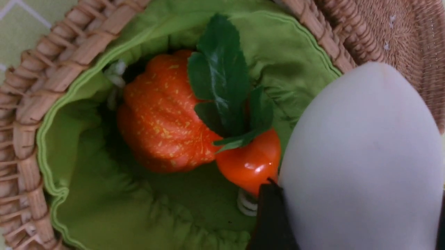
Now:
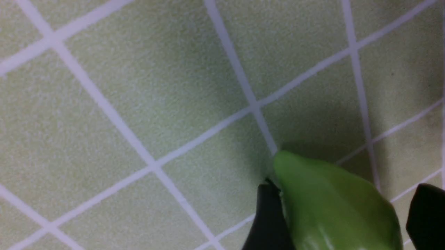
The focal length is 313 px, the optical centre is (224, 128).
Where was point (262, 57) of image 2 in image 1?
out of view
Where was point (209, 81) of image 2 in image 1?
out of view
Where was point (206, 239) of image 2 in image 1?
out of view
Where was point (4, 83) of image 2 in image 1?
out of view
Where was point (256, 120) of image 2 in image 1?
out of view
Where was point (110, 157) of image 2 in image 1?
out of view
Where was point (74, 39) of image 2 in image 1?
out of view
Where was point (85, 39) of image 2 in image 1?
out of view
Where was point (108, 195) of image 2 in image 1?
out of view
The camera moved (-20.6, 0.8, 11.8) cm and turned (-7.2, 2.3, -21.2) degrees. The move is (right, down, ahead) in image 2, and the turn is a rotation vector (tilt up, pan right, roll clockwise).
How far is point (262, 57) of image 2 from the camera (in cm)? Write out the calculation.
Same point in image 1: out of view, so can't triangulate
Depth by eye ≈ 9.4 cm
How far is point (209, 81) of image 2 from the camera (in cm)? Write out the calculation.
Same point in image 1: out of view, so can't triangulate
Depth by eye ≈ 9.2 cm
